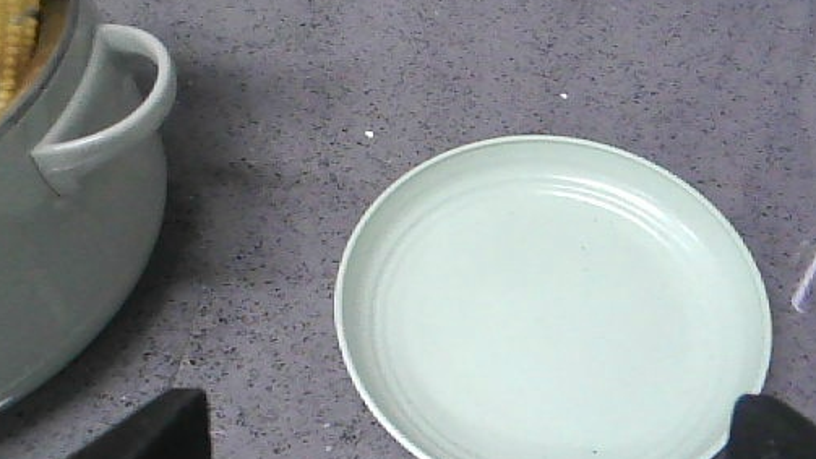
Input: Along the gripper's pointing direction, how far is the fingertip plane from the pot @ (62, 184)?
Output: Approx. 7.3 inches.
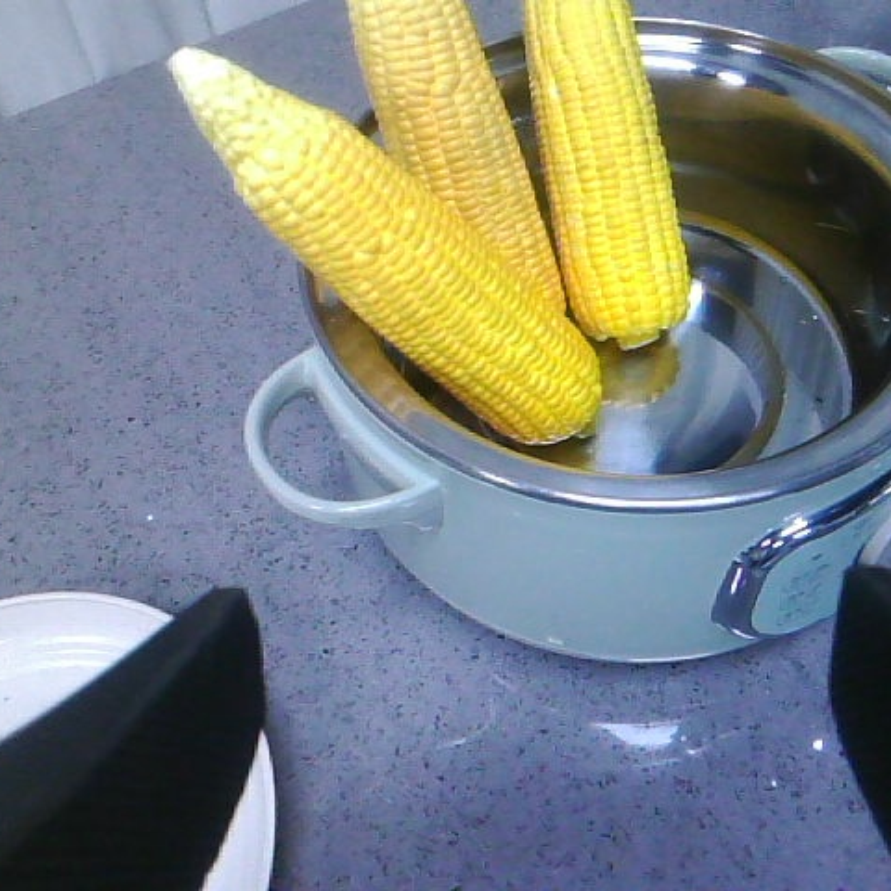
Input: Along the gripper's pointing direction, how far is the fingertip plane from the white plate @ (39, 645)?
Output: Approx. 8.0 inches.
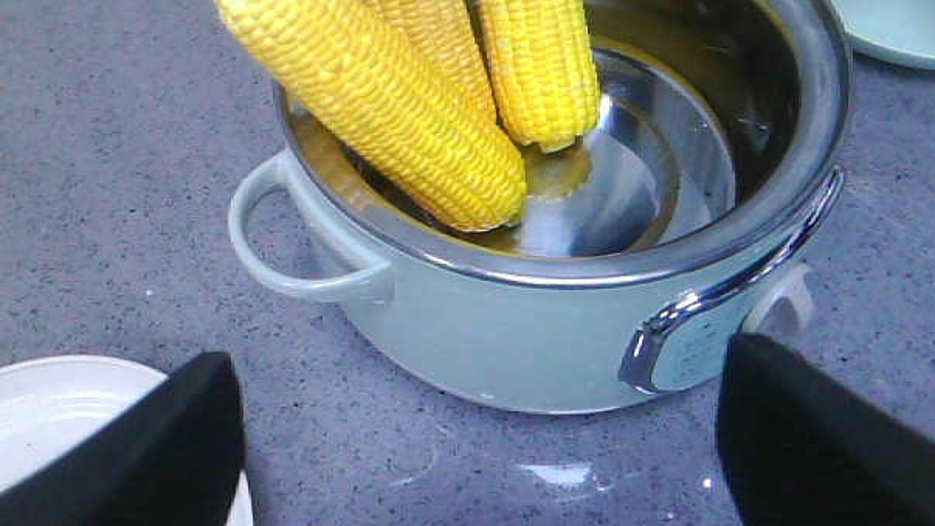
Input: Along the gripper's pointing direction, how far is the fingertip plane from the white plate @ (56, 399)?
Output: Approx. 8.0 inches.
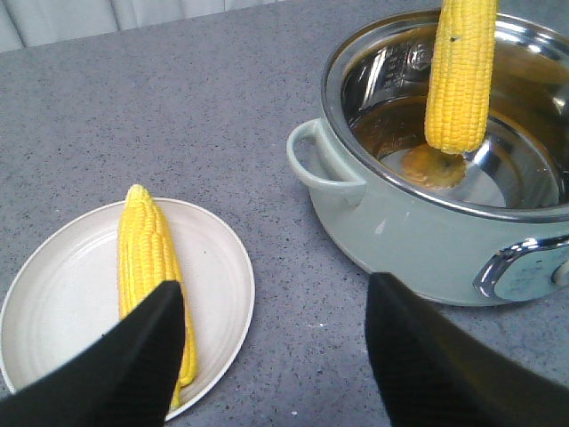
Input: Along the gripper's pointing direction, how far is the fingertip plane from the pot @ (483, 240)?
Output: Approx. 5.8 inches.
